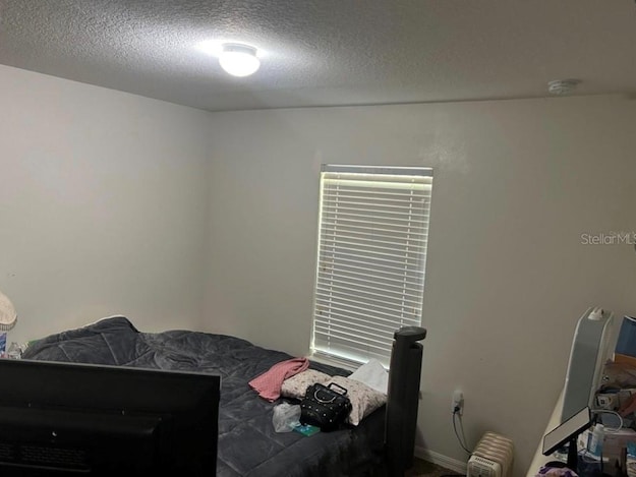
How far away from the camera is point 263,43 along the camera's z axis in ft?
6.17

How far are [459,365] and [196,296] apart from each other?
2.37m

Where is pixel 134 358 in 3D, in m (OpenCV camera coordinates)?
(-1.25, 0.82, 3.14)

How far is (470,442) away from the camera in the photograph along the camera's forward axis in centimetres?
294

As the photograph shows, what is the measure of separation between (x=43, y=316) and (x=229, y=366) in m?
1.27

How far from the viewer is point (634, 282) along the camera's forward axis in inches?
94.8

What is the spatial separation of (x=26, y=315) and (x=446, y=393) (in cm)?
276

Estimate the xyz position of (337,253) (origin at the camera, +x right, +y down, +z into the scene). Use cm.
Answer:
(15, 12, 345)

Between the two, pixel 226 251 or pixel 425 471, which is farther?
pixel 226 251

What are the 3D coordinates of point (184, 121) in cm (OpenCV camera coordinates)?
(-112, -99, 387)

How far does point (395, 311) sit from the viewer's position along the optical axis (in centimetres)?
324

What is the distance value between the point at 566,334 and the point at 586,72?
55.9 inches

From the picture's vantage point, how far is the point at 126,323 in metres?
3.34

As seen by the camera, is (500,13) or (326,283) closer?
(500,13)

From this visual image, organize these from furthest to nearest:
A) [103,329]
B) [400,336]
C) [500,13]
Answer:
[103,329] > [400,336] > [500,13]

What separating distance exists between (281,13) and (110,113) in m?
2.25

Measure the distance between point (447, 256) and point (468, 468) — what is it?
123cm

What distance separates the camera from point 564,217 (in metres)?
2.59

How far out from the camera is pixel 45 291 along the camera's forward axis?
3039 millimetres

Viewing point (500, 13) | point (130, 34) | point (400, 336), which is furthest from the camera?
point (400, 336)

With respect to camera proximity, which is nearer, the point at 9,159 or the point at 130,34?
the point at 130,34

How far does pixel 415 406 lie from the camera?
2.71 metres

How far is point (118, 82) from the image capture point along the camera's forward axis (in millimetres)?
3030
